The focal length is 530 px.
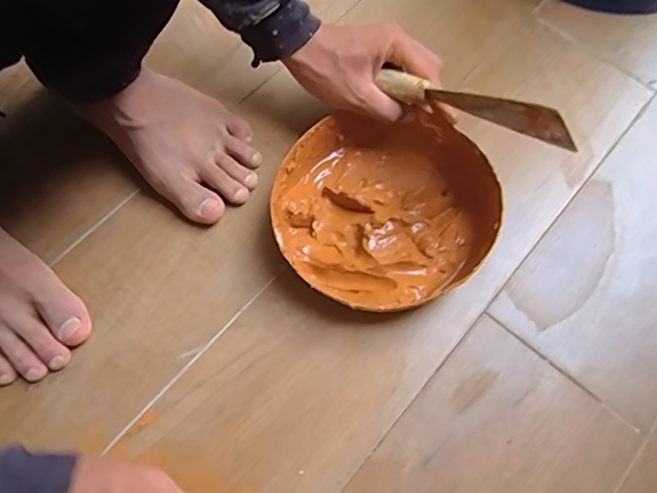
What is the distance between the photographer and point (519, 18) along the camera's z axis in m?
0.57

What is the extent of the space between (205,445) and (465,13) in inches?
19.85

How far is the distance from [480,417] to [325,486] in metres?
0.13

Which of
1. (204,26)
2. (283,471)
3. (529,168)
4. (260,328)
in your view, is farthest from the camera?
(204,26)

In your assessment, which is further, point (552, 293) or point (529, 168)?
point (529, 168)

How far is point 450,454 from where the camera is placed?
1.309ft

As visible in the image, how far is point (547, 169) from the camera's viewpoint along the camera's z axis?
50.1cm

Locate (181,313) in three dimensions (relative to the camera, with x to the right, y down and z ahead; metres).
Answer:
(-0.122, 0.055, 0.440)

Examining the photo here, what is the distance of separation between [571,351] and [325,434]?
0.21m

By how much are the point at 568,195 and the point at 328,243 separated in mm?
229

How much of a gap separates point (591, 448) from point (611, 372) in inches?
2.44

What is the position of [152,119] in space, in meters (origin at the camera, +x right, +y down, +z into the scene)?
(-0.152, -0.110, 0.458)

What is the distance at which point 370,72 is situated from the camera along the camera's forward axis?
1.434ft

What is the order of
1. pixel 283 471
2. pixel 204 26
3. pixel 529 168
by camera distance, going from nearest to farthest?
pixel 283 471 < pixel 529 168 < pixel 204 26

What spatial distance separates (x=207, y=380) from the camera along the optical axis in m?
0.42

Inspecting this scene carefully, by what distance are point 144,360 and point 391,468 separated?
0.21 meters

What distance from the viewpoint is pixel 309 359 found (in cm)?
42.2

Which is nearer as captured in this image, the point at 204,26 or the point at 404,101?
the point at 404,101

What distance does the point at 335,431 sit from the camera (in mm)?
401

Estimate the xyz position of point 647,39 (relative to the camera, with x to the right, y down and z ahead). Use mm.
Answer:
(337, -219, 560)

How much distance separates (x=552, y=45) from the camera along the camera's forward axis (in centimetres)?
56.4

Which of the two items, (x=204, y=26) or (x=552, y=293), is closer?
(x=552, y=293)

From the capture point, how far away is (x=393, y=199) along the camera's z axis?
0.47 meters
